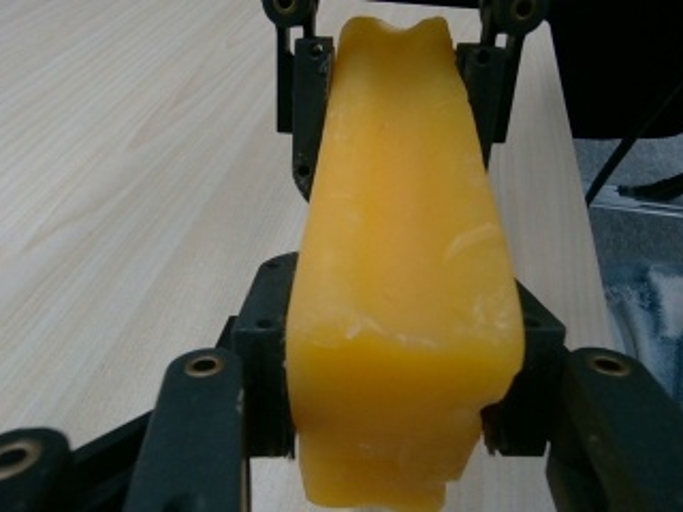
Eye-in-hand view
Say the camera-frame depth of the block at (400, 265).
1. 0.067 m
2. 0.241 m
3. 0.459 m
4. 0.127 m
1. 0.067 m
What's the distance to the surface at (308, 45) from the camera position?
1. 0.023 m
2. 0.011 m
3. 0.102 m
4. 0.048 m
3. 0.102 m
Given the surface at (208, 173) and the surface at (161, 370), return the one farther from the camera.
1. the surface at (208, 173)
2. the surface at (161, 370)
1. the surface at (208, 173)
